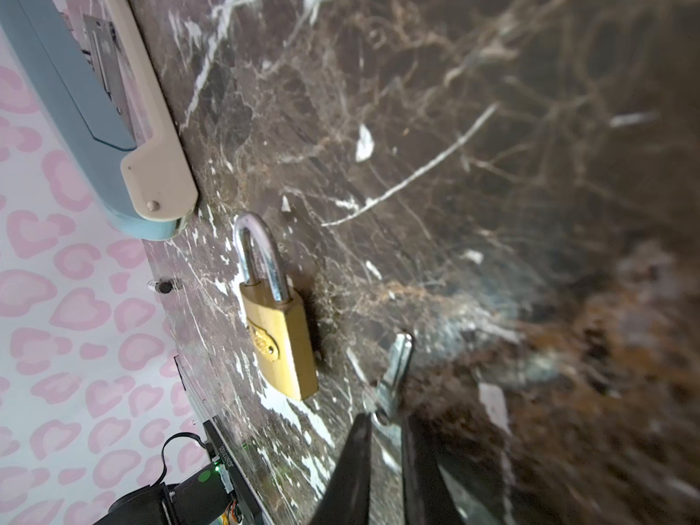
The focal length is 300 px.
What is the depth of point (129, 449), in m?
0.611
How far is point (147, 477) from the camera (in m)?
0.639
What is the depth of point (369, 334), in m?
0.099
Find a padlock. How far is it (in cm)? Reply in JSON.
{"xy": [273, 307], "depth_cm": 11.5}
